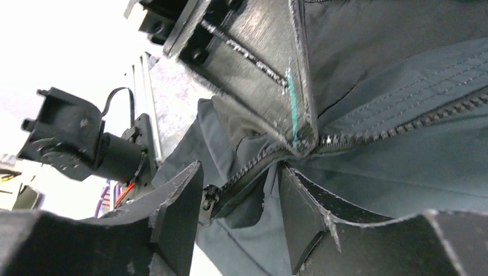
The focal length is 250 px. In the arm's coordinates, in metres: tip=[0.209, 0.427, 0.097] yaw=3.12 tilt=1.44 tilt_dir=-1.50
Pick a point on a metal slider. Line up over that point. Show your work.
Metal slider: at (208, 199)
Spot straight below the gripper: (296, 199)
Error right in the picture ≈ -0.013 m
Error up in the picture ≈ -0.021 m
Picture right, in the arm's axes = (cos(yaw), sin(yaw)) = (cos(3.12), sin(3.12)) = (-1.000, 0.022)
Picture up, in the arm's axes = (-sin(yaw), cos(yaw)) = (-0.022, -1.000)
Move = error right × picture right + error up × picture up = -0.013 × (-1.000, 0.022) + (-0.021) × (-0.022, -1.000) = (0.013, 0.021) m
Goal = tip + move = (0.209, 0.427) + (0.013, 0.021) = (0.222, 0.448) m
Distance to move = √(0.013² + 0.021²) = 0.025 m
Lined up before the move (within 0.02 m)? 0.025 ≥ 0.02, so no
